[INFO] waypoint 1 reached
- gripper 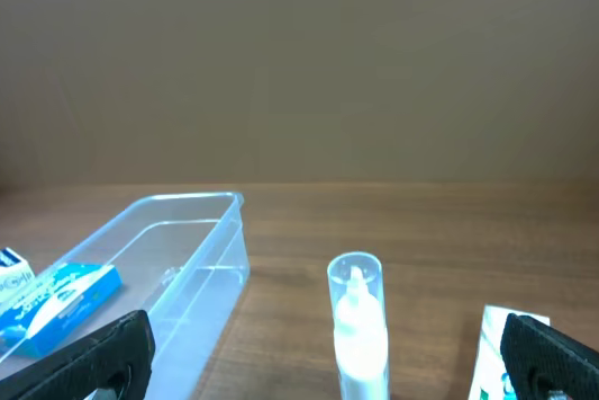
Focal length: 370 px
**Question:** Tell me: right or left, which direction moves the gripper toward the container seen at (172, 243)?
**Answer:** Left

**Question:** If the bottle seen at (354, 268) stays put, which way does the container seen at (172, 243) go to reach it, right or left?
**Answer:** Right

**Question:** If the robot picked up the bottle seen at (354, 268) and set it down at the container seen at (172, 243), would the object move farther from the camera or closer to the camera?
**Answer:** Farther

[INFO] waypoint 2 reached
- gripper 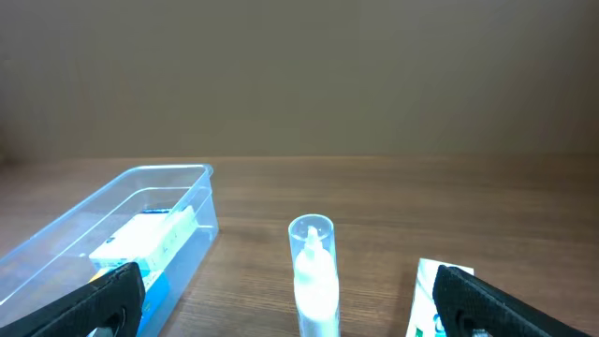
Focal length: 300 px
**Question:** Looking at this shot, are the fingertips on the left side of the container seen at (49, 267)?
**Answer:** No

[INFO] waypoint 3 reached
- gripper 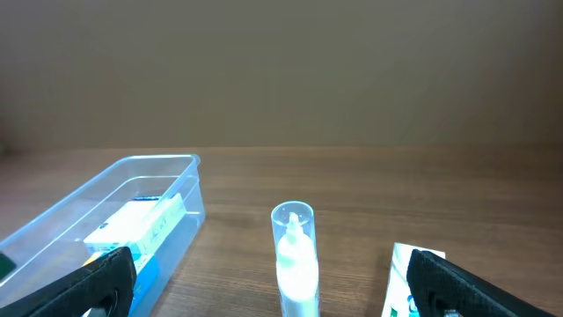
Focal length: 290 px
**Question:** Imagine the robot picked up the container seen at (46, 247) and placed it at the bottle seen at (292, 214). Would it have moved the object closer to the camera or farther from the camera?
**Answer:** Closer

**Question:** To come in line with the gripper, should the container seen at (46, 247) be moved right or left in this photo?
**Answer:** Right

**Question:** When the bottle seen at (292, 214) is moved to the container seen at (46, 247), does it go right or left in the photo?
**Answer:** Left

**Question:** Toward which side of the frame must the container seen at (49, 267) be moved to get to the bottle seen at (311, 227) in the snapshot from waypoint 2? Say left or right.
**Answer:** Right

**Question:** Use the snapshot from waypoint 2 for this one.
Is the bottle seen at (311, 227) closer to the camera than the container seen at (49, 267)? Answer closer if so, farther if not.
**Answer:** Closer

